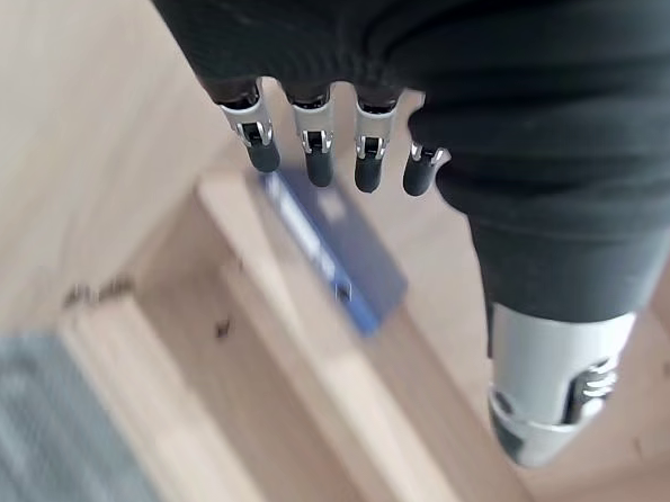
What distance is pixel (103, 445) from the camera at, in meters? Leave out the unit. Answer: 0.596
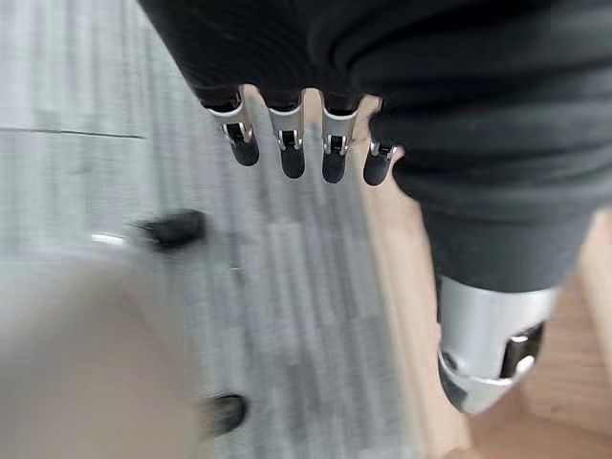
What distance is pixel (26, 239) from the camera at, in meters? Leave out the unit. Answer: 0.513
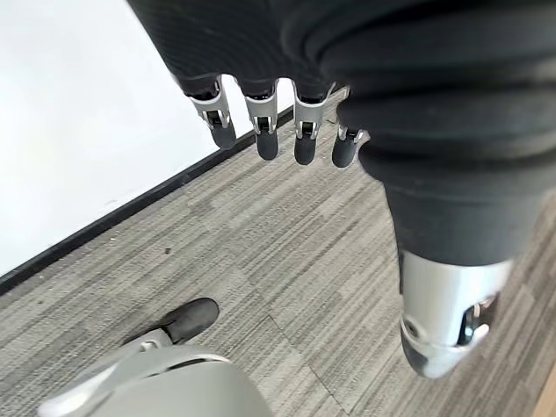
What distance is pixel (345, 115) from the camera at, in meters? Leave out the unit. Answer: 0.069
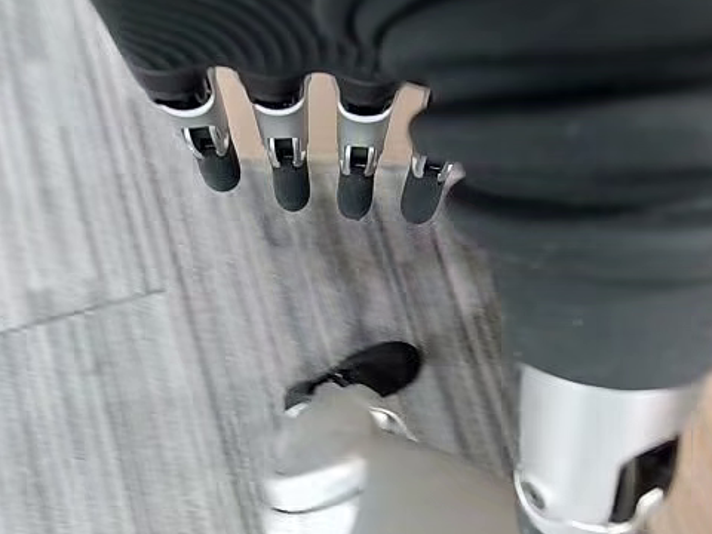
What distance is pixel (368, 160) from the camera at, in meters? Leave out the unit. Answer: 0.174
